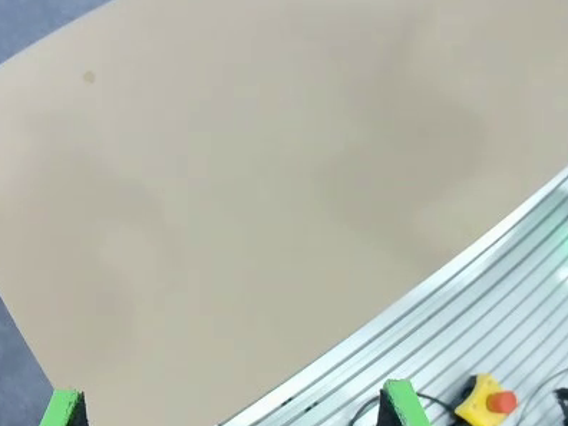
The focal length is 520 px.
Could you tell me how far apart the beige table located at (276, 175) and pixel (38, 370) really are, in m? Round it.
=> I get 1.13 metres.
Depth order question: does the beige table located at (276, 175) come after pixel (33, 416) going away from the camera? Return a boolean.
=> false
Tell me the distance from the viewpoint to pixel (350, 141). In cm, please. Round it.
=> The camera is 73 centimetres from pixel (350, 141).
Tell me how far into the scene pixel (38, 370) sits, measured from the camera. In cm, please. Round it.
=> Looks like 140 centimetres.
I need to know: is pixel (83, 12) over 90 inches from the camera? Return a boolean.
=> false
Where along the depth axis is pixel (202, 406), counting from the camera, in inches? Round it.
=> Maybe 24 inches.
